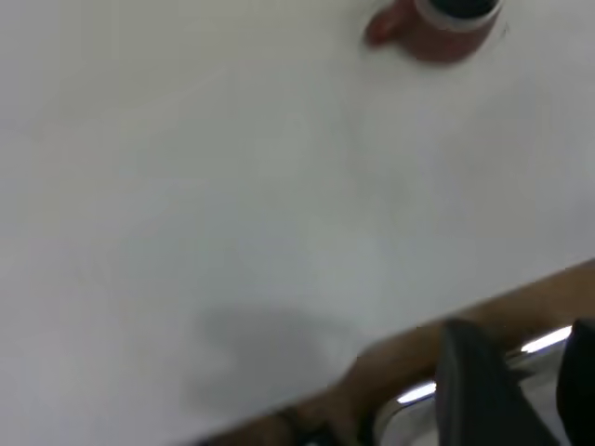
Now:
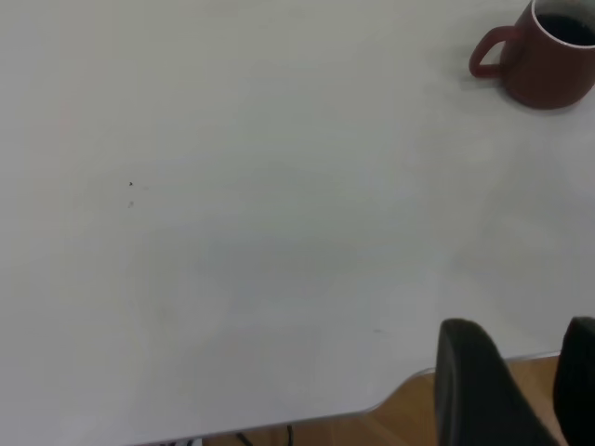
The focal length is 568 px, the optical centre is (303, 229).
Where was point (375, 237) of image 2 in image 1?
[309, 243]
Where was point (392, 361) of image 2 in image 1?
[347, 353]
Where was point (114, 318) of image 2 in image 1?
[101, 378]
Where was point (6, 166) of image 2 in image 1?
out of view
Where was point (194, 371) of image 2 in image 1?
[185, 405]
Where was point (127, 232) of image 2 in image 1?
[83, 296]
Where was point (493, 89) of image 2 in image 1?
[392, 50]
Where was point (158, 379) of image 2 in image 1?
[157, 420]
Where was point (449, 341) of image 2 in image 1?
on the gripper
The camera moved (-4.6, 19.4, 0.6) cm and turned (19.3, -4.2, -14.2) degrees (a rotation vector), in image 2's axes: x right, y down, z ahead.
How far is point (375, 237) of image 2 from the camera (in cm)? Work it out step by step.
In image 1: (309, 243)
Lens distortion: small
With the camera's turn undone = (309, 243) rotated by (-19.3, 4.2, 14.2) degrees = (324, 449)
Shift in y = 449 - 237 = 212 px
Pixels from centre = 449 - 229 = 220 px
Depth = (focal length · move down - pixels from centre · move ahead) / shift = (568 · 19.4 - 220 · 0.6) / 212 = (11019.2 - 132) / 212 = 10887.2 / 212 = 51.4 cm
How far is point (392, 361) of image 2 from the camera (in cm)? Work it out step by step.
In image 1: (347, 353)
Lens distortion: small
With the camera's turn undone = (347, 353) rotated by (-19.3, 4.2, 14.2) degrees = (336, 593)
Shift in y = 593 - 361 = 232 px
Pixels from centre = 593 - 229 = 364 px
Depth = (focal length · move down - pixels from centre · move ahead) / shift = (568 · 19.4 - 364 · 0.6) / 232 = (11019.2 - 218.4) / 232 = 10800.8 / 232 = 46.6 cm
